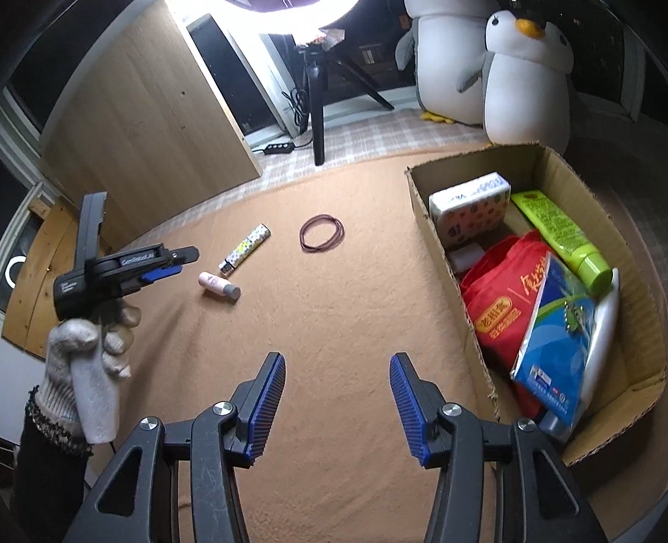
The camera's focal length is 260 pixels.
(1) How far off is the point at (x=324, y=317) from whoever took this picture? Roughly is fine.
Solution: About 246 millimetres.
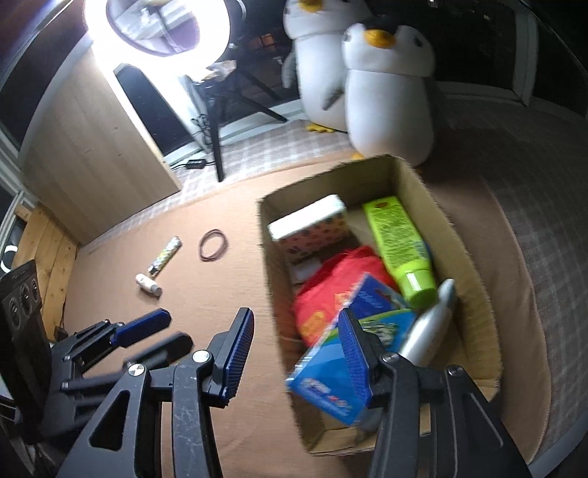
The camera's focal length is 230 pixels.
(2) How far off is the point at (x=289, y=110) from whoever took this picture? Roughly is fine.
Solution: About 429 millimetres.
